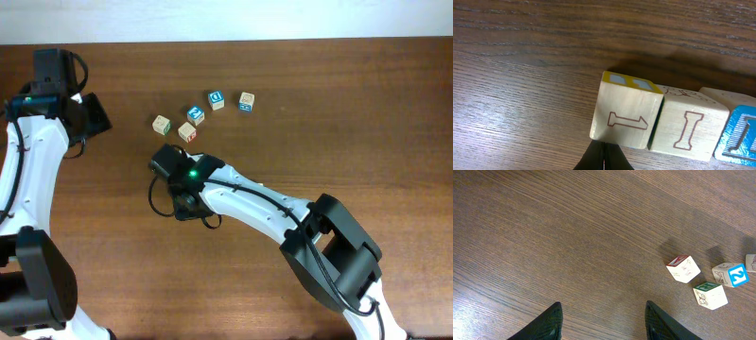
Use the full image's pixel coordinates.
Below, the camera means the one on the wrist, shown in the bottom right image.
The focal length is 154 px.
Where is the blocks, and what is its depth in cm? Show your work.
Location: (683, 269)
Endpoints: (672, 276), (694, 261)
Size in the image = √((694 - 672)² + (276 - 261)²) = 27 px
True size ≈ 4.0 cm
Distance = focal length · true size / size in the image = 154 · 4.0 / 27 = 22.8 cm
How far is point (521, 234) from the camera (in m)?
0.232
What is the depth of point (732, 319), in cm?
27.0
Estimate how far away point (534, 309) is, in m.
0.233
